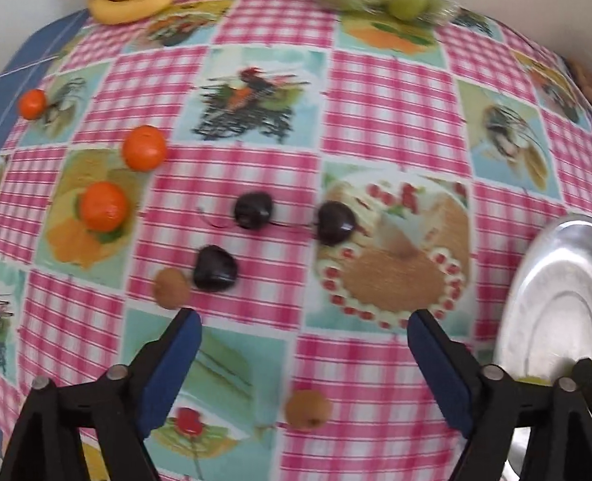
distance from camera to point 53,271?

That's 18.5 cm.

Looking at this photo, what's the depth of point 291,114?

I'd estimate 21.8 cm.

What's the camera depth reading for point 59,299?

The depth is 17.9 cm.

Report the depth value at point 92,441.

Approximately 14.6 cm.

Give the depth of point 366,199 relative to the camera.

About 19.8 cm from the camera.

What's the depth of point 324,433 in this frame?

It's 15.5 cm away.

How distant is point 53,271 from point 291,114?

approx 24.0 cm

